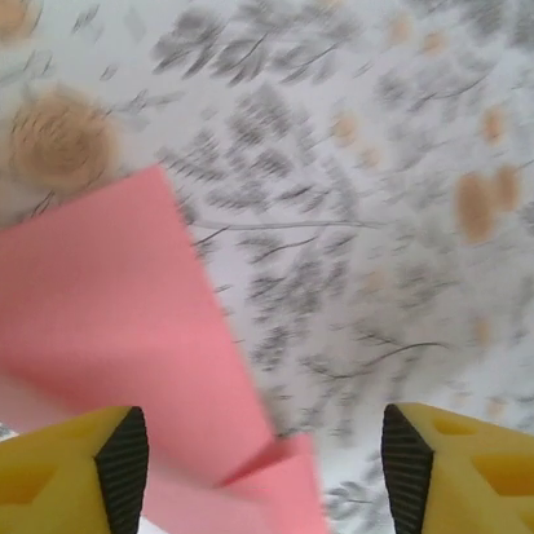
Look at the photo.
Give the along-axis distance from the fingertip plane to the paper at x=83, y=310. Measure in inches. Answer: 1.9
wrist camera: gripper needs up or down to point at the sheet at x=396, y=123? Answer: up
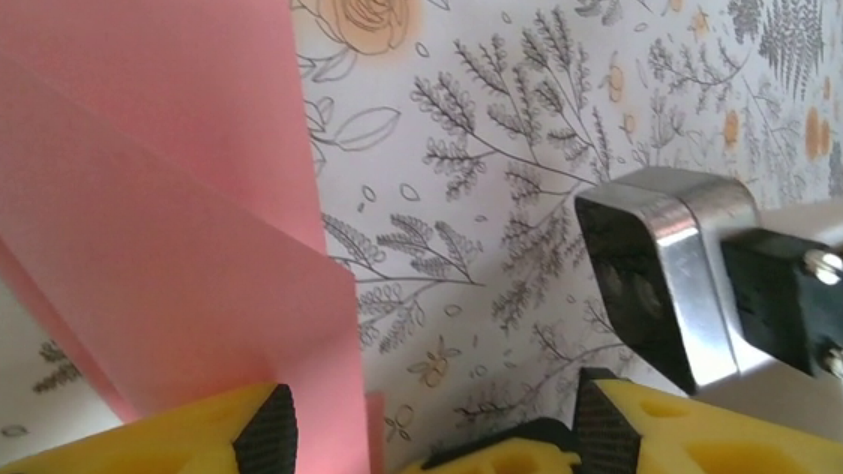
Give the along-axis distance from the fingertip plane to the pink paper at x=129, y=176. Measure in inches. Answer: 0.3
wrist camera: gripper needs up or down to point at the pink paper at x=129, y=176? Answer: up
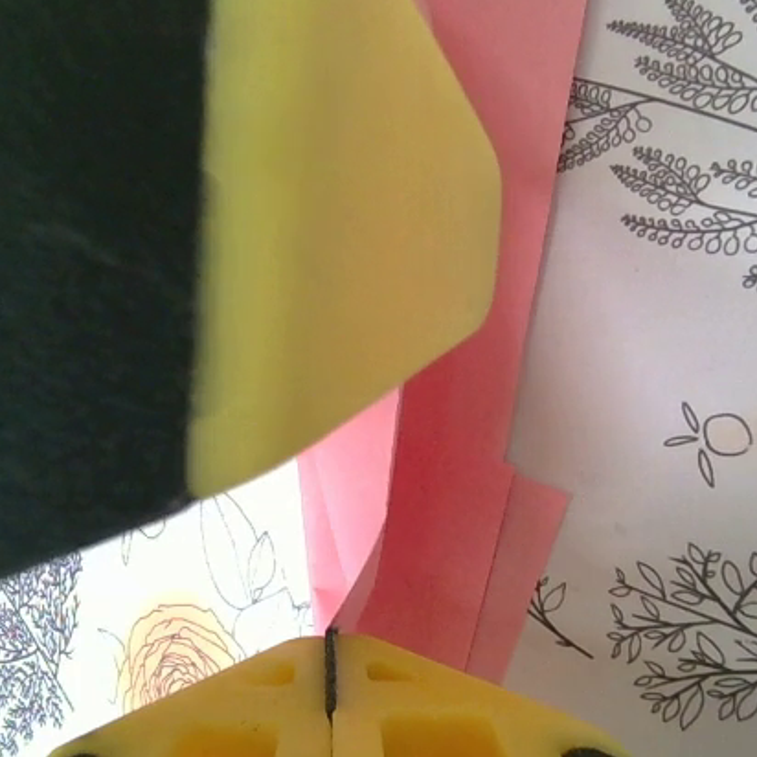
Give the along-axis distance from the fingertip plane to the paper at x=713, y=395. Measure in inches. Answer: 0.7
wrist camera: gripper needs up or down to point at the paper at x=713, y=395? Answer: up
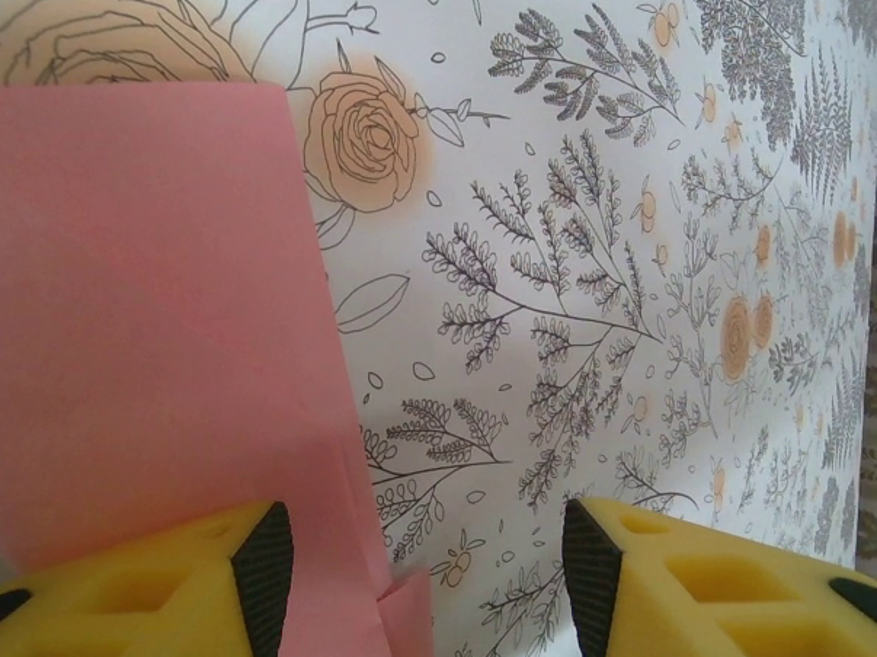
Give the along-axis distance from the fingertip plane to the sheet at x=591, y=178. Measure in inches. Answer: 3.8
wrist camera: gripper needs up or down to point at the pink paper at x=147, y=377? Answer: up
